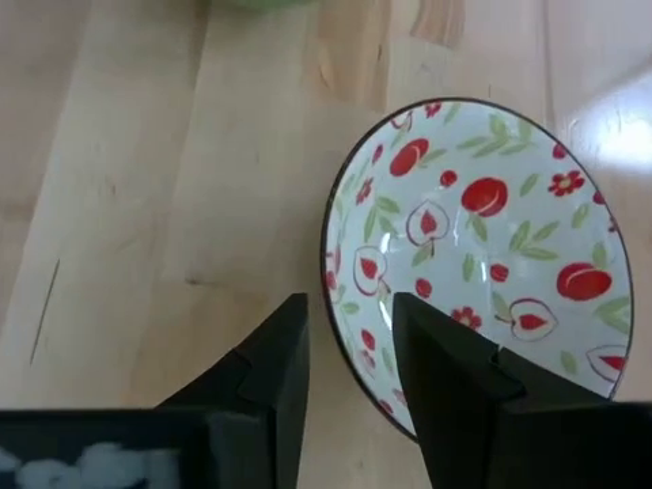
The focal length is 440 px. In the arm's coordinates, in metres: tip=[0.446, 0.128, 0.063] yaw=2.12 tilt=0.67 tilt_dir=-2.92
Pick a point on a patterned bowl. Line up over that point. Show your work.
Patterned bowl: at (484, 258)
Spot straight below the gripper: (343, 324)
Gap right in the picture ≈ 0.078 m
Gap up in the picture ≈ 0.034 m
Picture right, in the arm's axes = (cos(yaw), sin(yaw)) = (cos(2.12), sin(2.12)) = (-0.522, 0.853)
Picture up, in the arm's axes = (-sin(yaw), cos(yaw)) = (-0.853, -0.522)
Move = gap right × picture right + gap up × picture up = 0.078 × (-0.522, 0.853) + 0.034 × (-0.853, -0.522) = (-0.070, 0.049) m
Goal = tip + move = (0.446, 0.128) + (-0.070, 0.049) = (0.376, 0.177) m
Distance to move = √((-0.070)² + 0.049²) = 0.085 m
Lined up already (within 0.02 m)? 0.085 ≥ 0.02, so no
